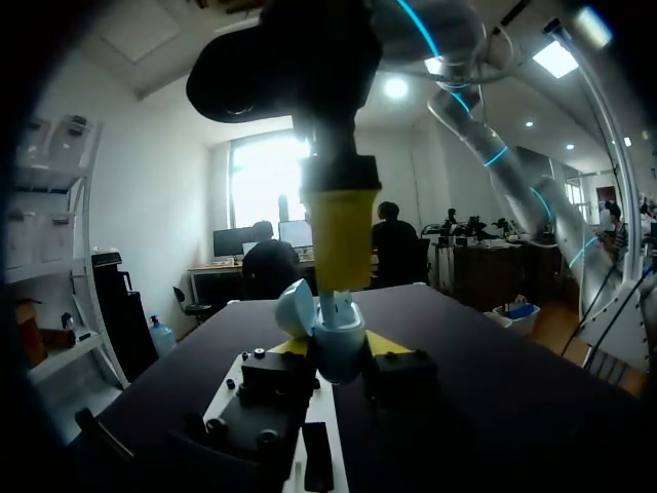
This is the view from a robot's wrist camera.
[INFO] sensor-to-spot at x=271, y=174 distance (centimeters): 275
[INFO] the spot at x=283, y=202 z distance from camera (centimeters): 277
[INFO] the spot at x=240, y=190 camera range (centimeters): 276
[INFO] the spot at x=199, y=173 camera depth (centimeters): 235
